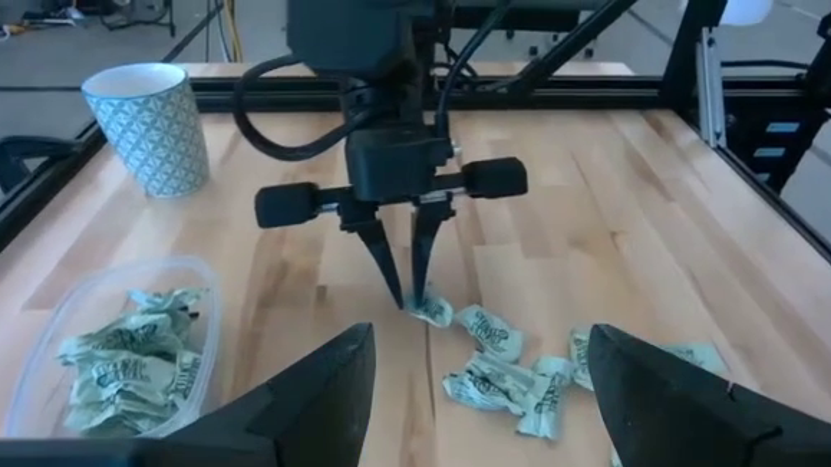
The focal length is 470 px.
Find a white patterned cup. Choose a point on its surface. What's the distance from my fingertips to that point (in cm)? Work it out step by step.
Where the fingertips would meet: at (484, 344), depth ~ 11.0 cm
White patterned cup: at (148, 127), depth ~ 40.1 cm
Forward = object depth - fingertip depth = 40.1 - 11.0 = 29.1 cm
Right of the fingertips ~ -26.6 cm
Down from the fingertips ~ -13.8 cm
Distance = sqrt(forward**2 + right**2 + down**2) = sqrt(29.1**2 + (-26.6)**2 + (-13.8)**2) = 41.8 cm
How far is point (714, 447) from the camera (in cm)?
6.5
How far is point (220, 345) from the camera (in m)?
0.33
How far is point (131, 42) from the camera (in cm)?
314.0
